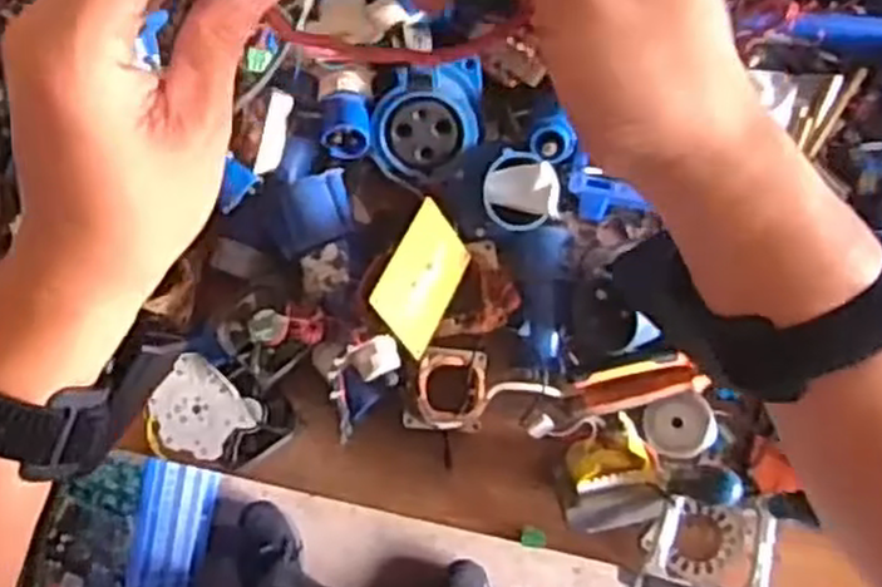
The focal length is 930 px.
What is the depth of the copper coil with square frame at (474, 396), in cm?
86.0
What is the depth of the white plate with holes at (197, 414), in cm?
85.1
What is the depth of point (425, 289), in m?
0.804
